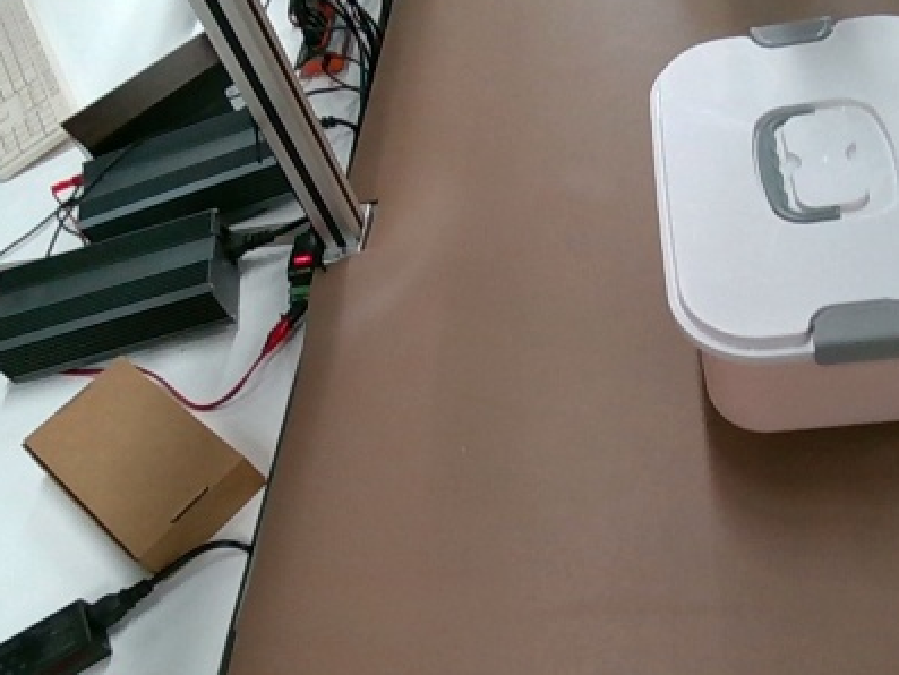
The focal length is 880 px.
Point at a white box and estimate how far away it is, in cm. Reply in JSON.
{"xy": [850, 248], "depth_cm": 57.4}
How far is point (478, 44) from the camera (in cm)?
106.4
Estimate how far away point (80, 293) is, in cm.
89.6
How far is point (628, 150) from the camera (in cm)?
90.5
